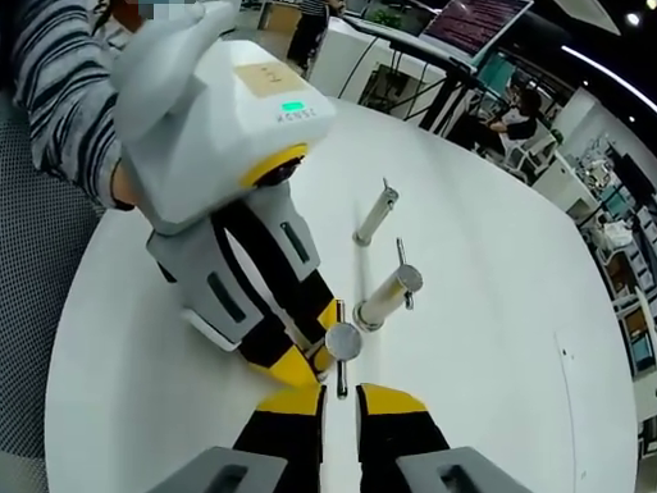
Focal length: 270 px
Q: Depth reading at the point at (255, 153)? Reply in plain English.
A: It's roughly 7.2cm from the lens.
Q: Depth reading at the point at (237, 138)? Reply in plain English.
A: It's roughly 6.7cm from the lens.
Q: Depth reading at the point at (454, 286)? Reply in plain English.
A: It's roughly 26.6cm from the lens.
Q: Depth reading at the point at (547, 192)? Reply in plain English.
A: It's roughly 237.8cm from the lens.
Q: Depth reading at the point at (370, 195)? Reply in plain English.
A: It's roughly 30.9cm from the lens.
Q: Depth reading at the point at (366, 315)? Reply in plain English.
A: It's roughly 18.9cm from the lens.
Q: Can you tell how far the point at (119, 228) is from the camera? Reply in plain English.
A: Approximately 18.4cm.
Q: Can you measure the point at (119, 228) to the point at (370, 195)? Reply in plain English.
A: Somewhere around 26.4cm.
